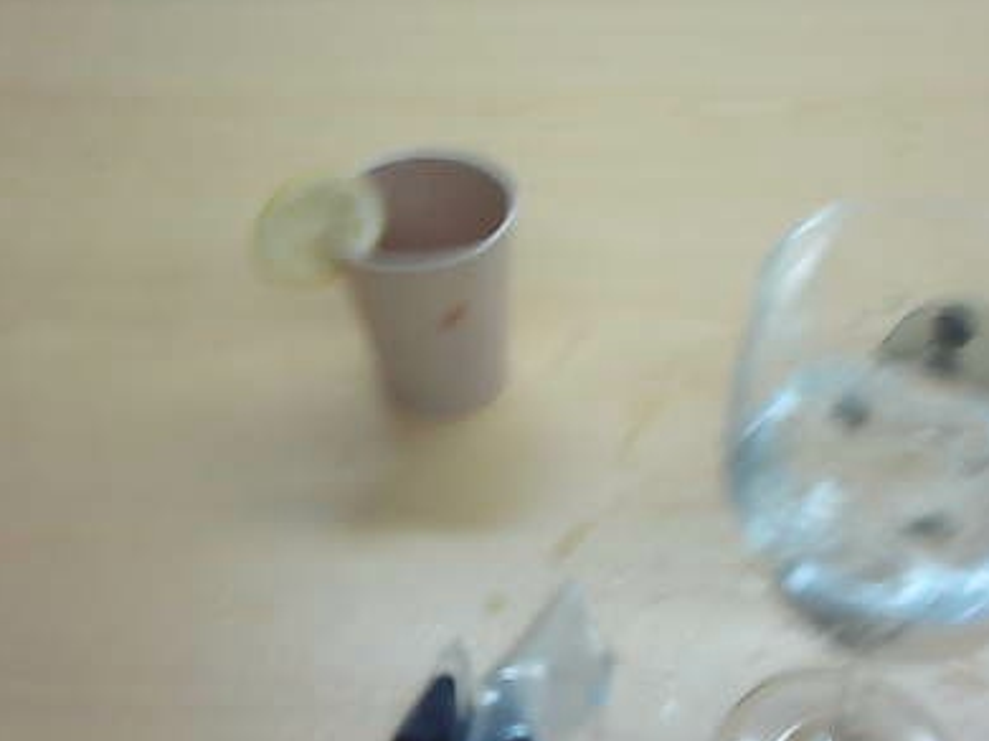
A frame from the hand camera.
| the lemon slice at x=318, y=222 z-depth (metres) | 0.420 |
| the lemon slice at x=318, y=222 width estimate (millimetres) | 46 |
